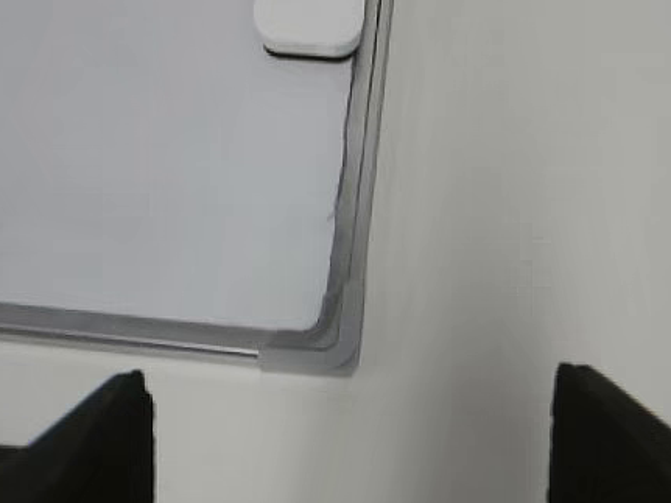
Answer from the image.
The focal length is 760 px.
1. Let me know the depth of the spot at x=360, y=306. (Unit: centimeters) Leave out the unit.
36.9
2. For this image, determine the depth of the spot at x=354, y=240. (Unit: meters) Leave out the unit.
0.387
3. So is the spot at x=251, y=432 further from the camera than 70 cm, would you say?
No
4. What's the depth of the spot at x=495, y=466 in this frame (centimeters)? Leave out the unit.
34.9
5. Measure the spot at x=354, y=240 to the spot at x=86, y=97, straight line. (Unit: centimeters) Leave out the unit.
16.9
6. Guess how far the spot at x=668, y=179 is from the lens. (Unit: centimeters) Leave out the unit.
40.2
